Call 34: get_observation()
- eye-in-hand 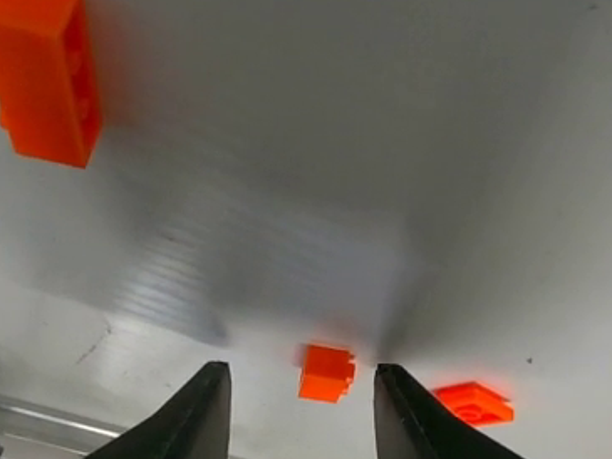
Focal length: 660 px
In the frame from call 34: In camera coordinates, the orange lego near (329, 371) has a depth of 6 inches.
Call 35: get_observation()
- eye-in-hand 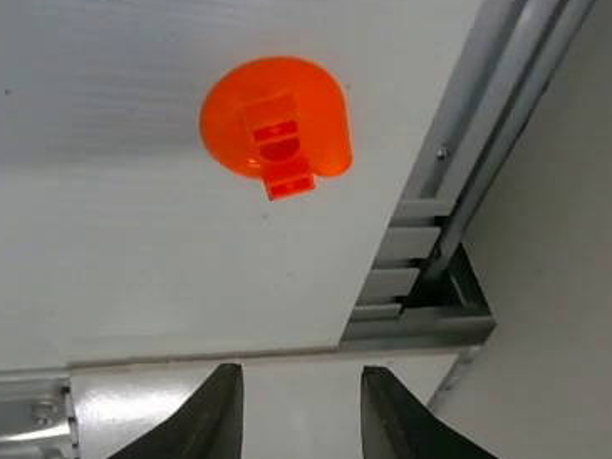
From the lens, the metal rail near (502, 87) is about 10 inches away.
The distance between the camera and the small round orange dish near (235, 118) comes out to 8 inches.
